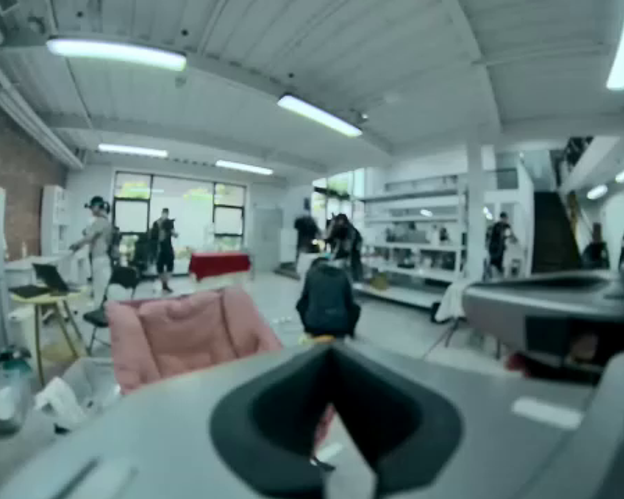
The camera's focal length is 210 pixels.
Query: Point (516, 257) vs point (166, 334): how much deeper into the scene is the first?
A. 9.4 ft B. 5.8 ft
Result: A
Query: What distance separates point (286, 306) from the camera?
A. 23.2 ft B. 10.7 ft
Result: B
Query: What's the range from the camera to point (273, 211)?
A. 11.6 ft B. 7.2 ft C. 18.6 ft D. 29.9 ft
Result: C
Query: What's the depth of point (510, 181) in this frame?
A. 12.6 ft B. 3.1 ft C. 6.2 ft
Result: A
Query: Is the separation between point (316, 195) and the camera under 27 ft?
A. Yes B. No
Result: A
